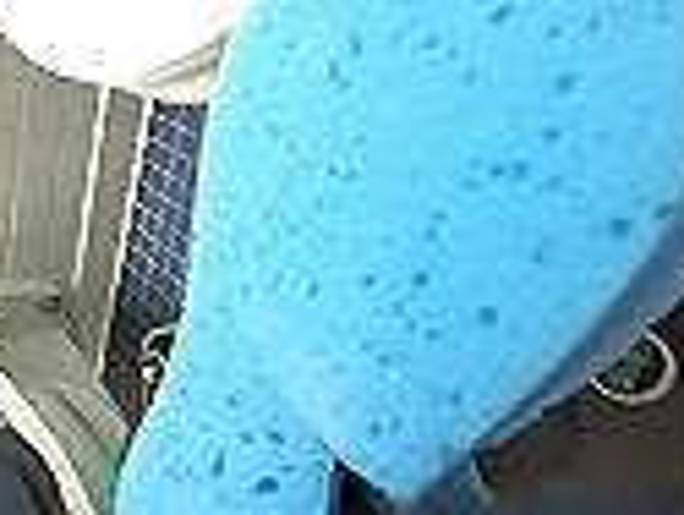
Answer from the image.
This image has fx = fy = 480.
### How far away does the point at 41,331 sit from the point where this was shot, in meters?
Approximately 1.013 meters.

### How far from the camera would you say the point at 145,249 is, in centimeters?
It's roughly 108.6 centimeters from the lens.

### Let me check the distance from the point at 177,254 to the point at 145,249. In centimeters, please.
Close to 12.3 centimeters.

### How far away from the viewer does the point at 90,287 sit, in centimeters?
111.0 centimeters or so.

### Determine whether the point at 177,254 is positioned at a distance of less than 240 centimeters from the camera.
yes

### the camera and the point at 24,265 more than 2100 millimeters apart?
no

